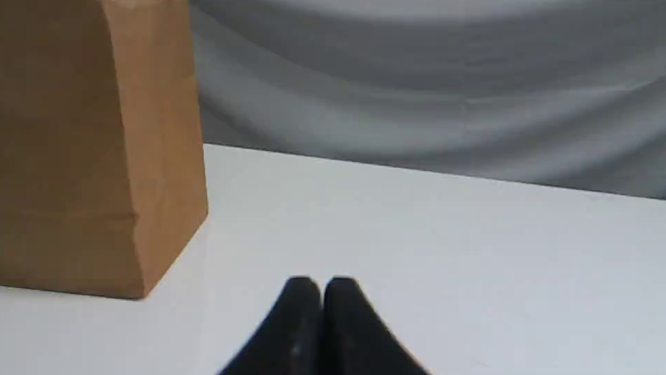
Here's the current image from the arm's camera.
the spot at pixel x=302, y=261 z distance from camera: 21.9 inches
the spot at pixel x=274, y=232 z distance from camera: 23.7 inches
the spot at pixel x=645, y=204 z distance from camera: 27.1 inches
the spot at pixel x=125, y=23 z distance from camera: 16.2 inches
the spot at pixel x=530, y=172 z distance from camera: 53.7 inches
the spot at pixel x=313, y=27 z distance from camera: 51.8 inches
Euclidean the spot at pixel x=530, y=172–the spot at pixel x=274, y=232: 35.6 inches
